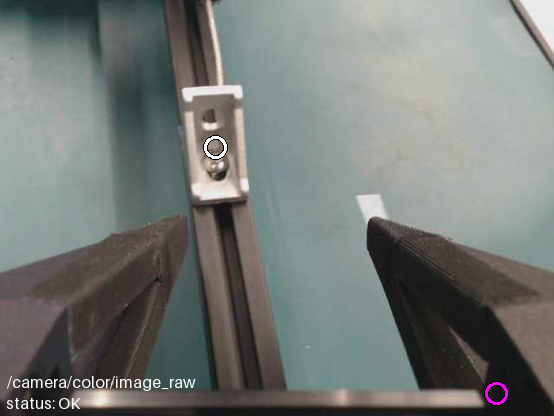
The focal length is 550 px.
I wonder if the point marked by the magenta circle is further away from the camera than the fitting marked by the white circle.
no
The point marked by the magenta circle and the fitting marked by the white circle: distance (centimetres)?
Looks like 12.5 centimeters.
